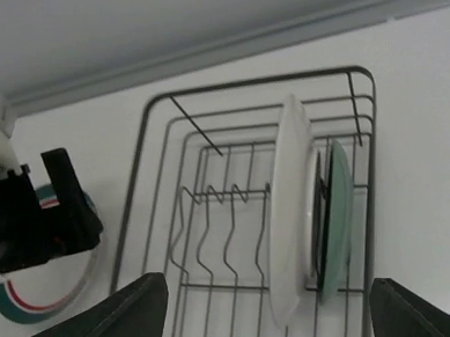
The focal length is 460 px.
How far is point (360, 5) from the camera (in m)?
0.574
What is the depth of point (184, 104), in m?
0.623
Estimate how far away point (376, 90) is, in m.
0.527
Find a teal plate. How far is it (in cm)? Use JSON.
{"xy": [340, 189], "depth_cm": 36.0}
